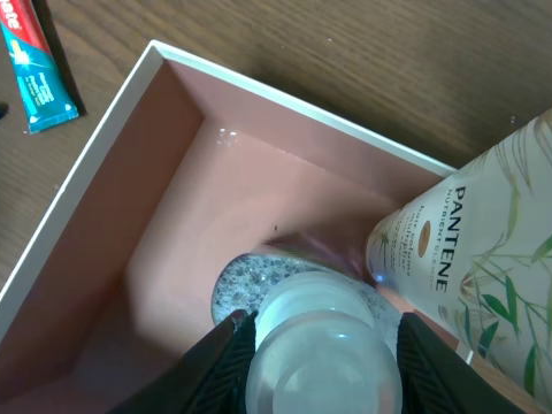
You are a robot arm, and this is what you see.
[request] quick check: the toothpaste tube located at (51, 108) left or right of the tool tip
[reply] From what I can see, left.
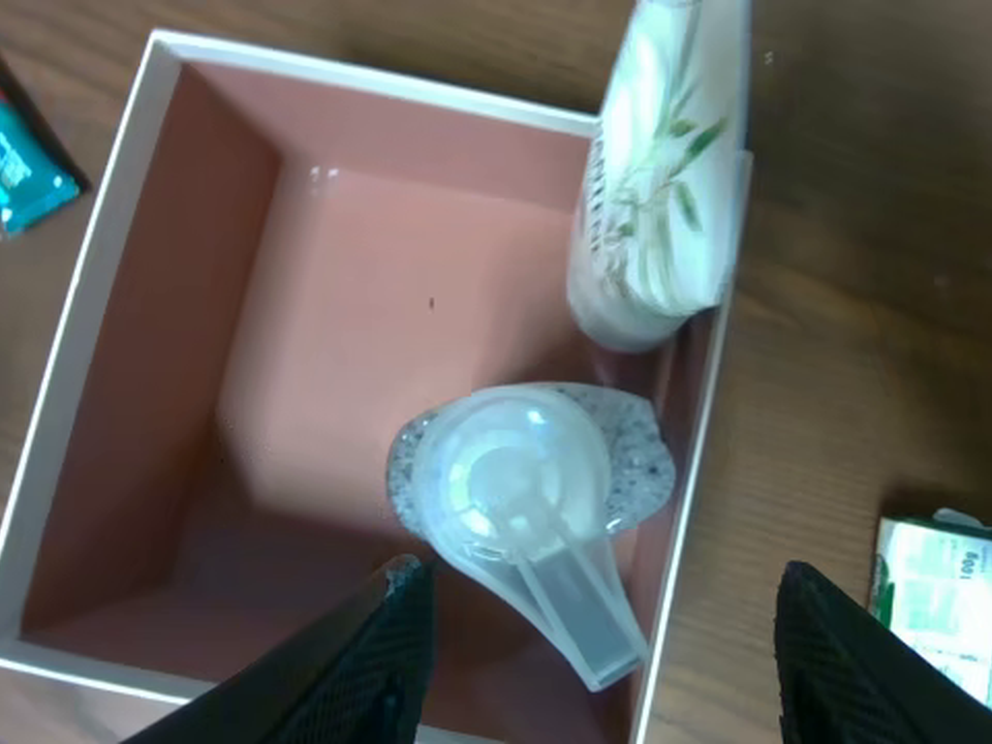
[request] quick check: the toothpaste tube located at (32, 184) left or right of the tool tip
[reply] From what I can see, left.
